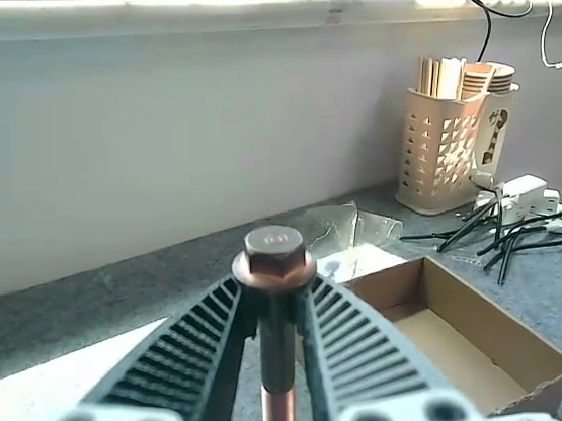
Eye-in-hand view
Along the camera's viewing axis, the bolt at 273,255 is 10.9cm out.
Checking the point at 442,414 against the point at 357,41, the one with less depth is the point at 442,414.
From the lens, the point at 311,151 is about 60.4cm away.
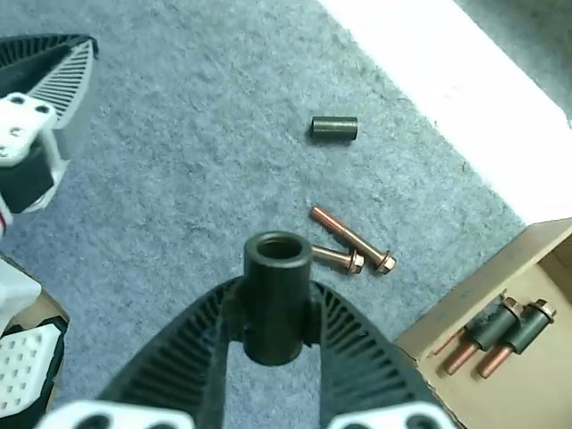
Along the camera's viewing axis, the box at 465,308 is 26.8cm out.
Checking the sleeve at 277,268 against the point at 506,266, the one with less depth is the sleeve at 277,268.
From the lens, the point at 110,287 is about 29.5cm away.
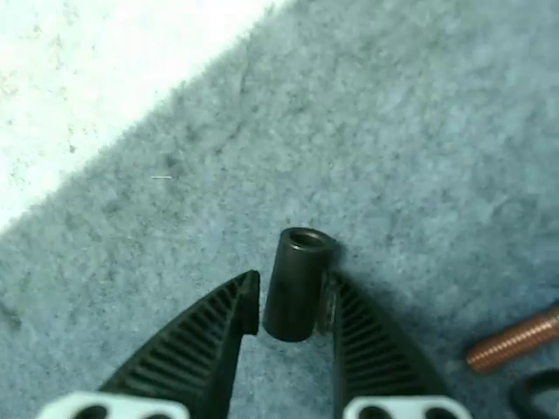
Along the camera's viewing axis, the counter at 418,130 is 11.3cm out.
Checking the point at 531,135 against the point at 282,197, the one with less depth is the point at 531,135.
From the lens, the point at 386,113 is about 11.4cm away.
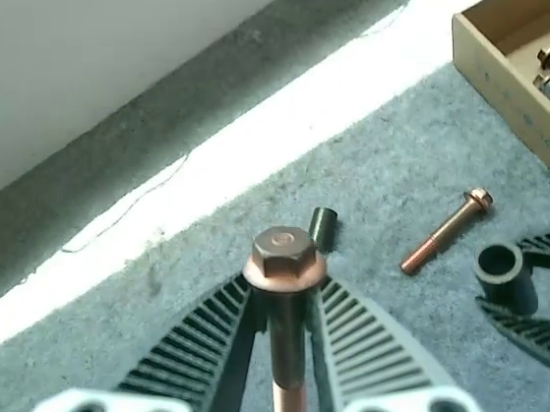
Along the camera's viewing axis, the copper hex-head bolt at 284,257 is 11.0cm out.
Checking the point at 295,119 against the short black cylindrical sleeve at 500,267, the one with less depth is the short black cylindrical sleeve at 500,267.
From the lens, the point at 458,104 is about 34.0cm away.
